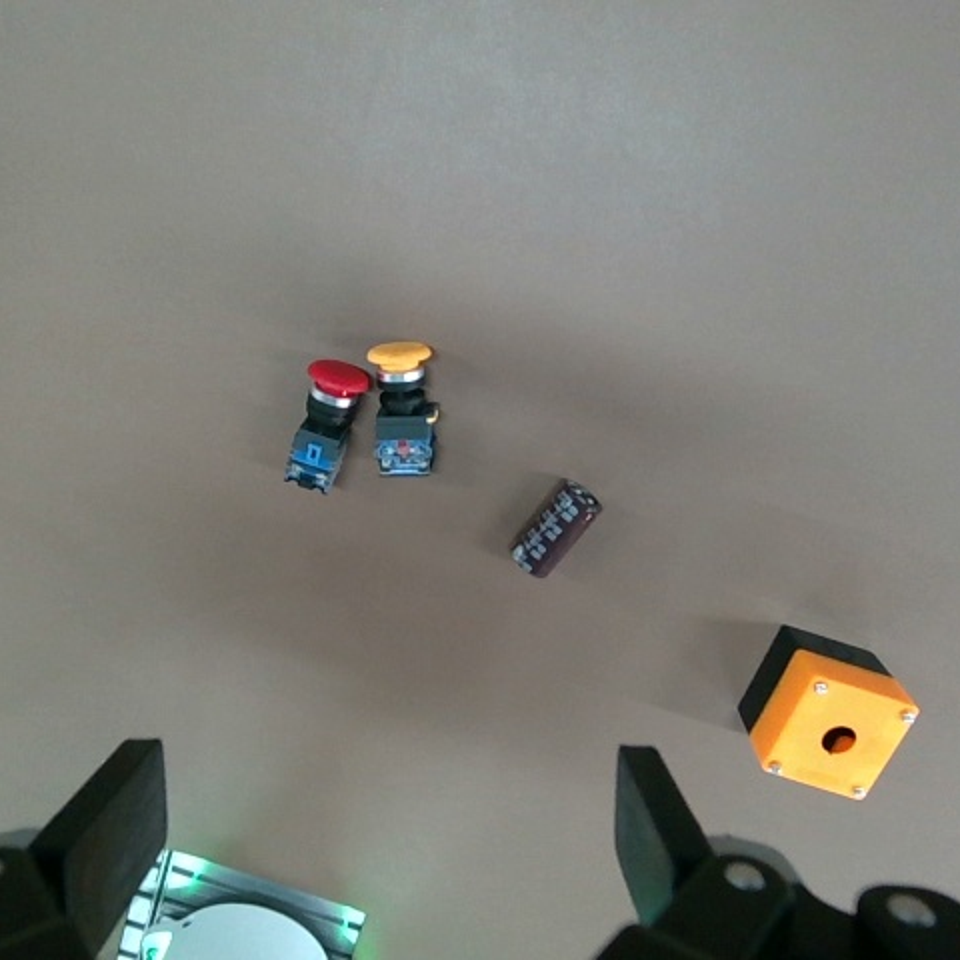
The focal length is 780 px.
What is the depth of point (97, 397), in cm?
51.5
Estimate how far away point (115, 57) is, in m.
0.441
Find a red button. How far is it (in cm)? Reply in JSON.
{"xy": [325, 421], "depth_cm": 47.5}
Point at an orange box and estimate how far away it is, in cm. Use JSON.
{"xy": [827, 713], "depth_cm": 48.2}
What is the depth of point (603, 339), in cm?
47.5
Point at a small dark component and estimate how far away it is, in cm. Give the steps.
Pixel: (557, 527)
Edges: (522, 566), (586, 489)
Size in pixels = √((586 − 522)² + (566 − 489)²) = 100 px
Real size ≈ 6.4 cm
Distance from the camera = focal length × real size / size in pixels = 780 × 6.4 / 100 = 49.9 cm
